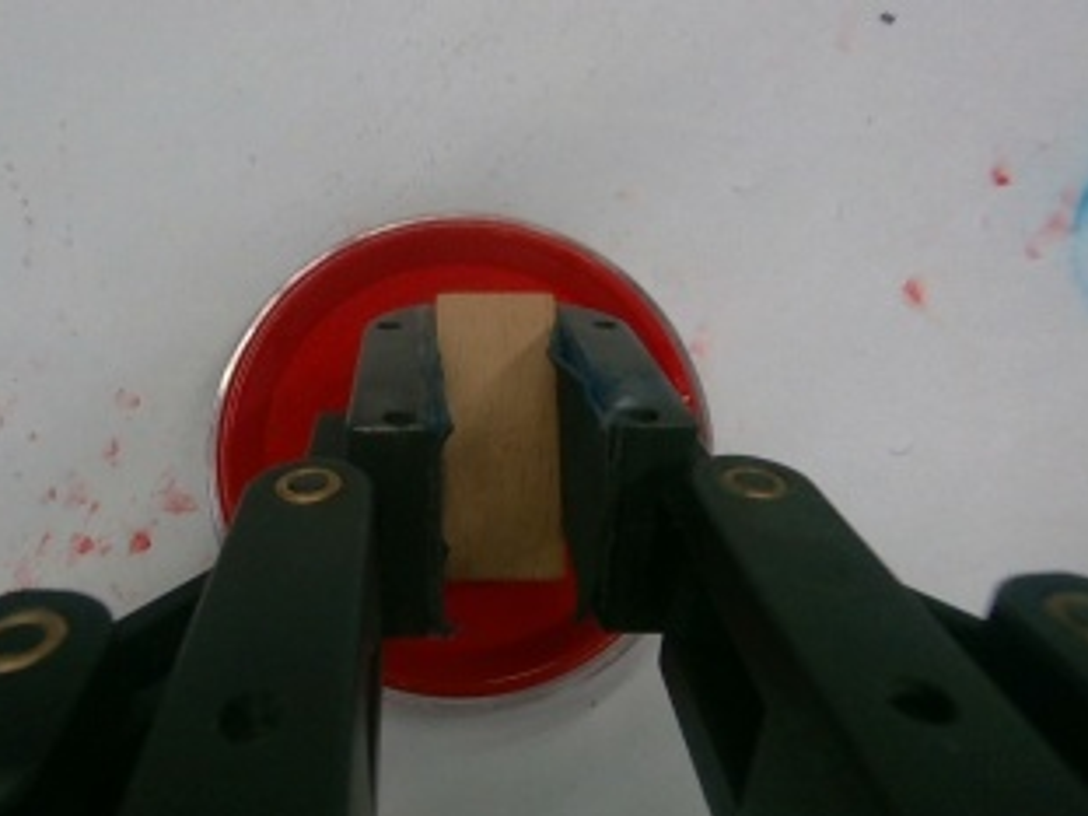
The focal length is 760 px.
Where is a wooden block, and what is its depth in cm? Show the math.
Location: (498, 464)
Edges: (495, 294), (504, 581)
Span in the image = √((504 − 495)² + (581 − 294)²) = 287 px
Real span ≈ 3.8 cm
Distance from the camera = focal length × real span / span in the image = 760 × 3.8 / 287 = 10.1 cm
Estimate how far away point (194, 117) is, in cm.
14.7
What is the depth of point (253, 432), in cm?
12.1
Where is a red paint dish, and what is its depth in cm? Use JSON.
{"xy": [519, 642], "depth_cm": 11.3}
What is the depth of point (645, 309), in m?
0.122
